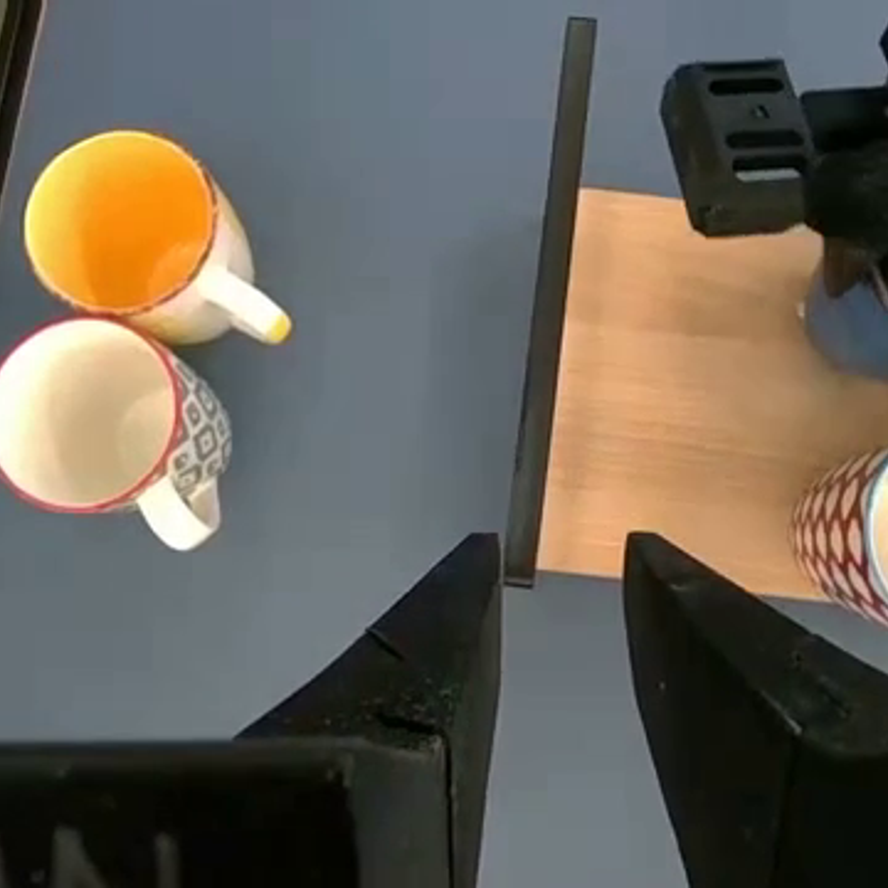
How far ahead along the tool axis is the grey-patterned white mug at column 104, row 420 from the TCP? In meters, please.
approximately 0.273 m
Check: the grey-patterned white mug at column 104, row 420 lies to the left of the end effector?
yes
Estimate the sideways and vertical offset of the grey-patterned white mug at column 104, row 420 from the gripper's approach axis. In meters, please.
left 0.207 m, then down 0.072 m
